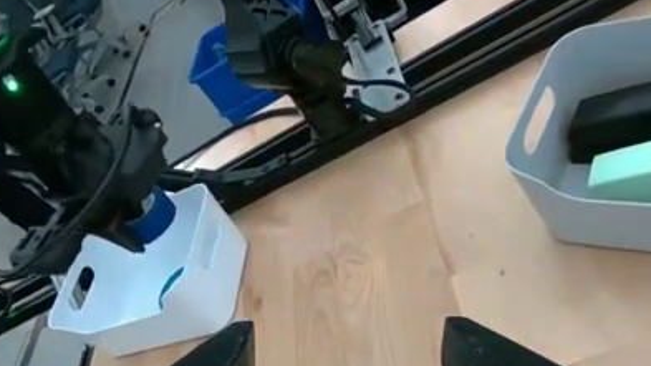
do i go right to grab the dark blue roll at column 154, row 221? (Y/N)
N.

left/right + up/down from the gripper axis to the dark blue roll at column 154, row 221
Left by 5.2 in, then down by 3.3 in.

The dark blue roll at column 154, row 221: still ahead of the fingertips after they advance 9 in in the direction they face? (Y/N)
Y.

